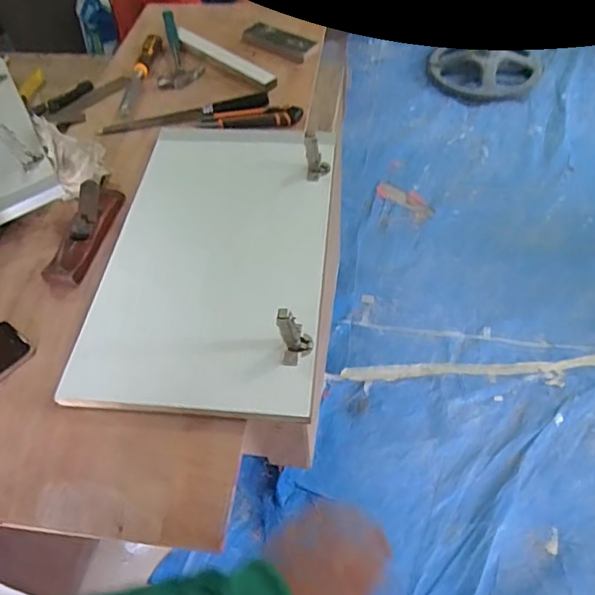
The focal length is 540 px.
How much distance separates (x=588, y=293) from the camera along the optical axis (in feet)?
5.488

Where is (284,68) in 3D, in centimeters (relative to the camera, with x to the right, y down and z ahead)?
(-2.6, -47.9, 113.0)

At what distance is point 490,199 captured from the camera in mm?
1950

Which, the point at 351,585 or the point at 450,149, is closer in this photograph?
the point at 351,585

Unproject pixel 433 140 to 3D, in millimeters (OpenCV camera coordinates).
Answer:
(554, -642, 2199)

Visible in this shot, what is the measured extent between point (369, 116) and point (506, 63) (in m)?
0.664

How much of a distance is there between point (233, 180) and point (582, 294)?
4.166 feet

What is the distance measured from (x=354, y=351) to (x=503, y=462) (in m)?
0.496

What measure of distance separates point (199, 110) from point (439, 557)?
111.7 cm

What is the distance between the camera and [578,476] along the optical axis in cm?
133.8

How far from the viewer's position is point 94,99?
1097mm

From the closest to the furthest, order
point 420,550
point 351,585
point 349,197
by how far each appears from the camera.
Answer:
1. point 351,585
2. point 420,550
3. point 349,197

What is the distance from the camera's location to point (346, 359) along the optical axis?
159.4 centimetres

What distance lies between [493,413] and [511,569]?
0.388 meters

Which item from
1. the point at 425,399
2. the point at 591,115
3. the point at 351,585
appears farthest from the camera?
the point at 591,115

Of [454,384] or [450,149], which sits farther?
[450,149]

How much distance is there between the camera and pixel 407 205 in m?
1.970

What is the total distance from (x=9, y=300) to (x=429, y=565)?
3.456 feet

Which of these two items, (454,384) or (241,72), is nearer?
(241,72)

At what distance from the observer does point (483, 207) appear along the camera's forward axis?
192.3 cm

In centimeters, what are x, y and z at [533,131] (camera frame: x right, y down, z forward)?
(95.9, -67.5, 219.2)

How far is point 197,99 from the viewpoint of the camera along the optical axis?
1.079 m

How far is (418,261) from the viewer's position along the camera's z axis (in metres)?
1.792
